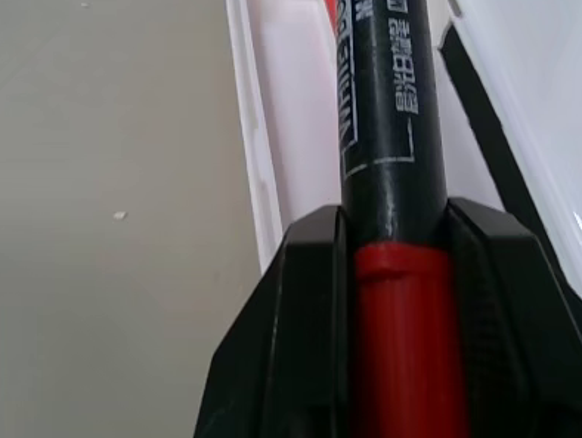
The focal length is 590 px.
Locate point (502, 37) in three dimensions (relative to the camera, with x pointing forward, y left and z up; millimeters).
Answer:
(220, -84, 72)

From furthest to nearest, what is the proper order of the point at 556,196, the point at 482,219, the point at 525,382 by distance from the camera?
the point at 556,196
the point at 482,219
the point at 525,382

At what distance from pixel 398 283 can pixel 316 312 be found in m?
0.02

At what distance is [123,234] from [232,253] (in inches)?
1.38

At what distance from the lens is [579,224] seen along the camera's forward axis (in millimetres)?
184

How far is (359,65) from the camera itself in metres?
0.10

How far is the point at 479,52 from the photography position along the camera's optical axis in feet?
0.75

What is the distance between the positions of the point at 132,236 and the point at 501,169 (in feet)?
0.45

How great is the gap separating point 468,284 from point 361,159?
2.7cm

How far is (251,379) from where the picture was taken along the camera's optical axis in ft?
0.21

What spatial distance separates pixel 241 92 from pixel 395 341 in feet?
0.50

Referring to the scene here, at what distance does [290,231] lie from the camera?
0.08 m

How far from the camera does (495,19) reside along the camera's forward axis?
0.735 ft

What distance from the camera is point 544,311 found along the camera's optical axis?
0.204 ft

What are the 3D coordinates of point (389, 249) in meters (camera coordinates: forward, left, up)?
(0.080, -0.014, -0.004)

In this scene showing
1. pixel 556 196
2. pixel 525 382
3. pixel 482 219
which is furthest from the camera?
pixel 556 196

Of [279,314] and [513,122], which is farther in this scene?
[513,122]

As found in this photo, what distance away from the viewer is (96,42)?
22.1 centimetres

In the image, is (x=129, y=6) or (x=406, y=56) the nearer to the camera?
(x=406, y=56)

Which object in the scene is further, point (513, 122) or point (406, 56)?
point (513, 122)

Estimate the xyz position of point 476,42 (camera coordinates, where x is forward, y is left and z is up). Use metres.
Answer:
(0.232, -0.077, 0.073)

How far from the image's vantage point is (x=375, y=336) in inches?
3.01
